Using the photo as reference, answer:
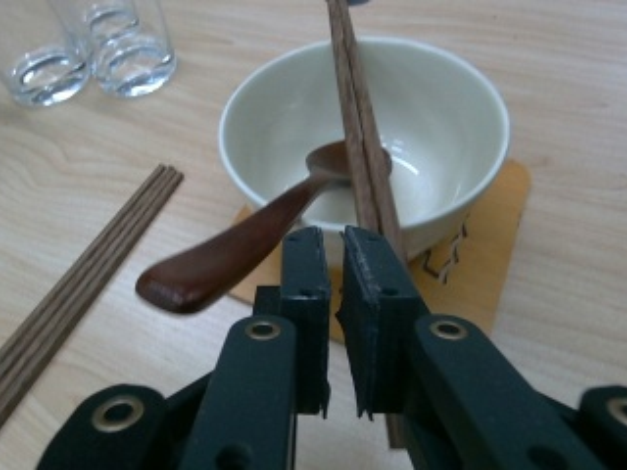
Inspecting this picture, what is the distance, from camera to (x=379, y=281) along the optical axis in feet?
0.27

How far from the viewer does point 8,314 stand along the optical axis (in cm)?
21.7

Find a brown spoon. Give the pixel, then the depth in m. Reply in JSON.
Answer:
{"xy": [241, 245], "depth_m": 0.113}

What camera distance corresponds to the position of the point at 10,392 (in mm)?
188

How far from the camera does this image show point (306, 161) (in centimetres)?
20.5

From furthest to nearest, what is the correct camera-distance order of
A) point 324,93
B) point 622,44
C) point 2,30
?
point 622,44
point 2,30
point 324,93

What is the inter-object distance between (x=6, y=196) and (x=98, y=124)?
79mm

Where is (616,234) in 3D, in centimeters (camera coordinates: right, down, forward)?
(15.2, 0.0, 21.9)

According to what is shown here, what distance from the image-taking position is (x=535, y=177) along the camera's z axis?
24.4 cm

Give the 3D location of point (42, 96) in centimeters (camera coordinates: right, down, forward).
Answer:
(-21.2, -10.8, 32.1)

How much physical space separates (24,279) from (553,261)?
280 millimetres

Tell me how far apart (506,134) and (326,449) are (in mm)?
144

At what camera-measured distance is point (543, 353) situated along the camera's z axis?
18.7 centimetres

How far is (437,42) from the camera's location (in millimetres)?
328

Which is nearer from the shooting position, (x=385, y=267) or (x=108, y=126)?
(x=385, y=267)

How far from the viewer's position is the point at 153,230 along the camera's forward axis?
0.795 ft

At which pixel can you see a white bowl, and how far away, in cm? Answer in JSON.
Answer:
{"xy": [430, 118], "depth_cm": 21.9}

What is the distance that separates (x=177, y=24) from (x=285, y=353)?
395 mm

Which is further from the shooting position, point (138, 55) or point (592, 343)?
point (138, 55)
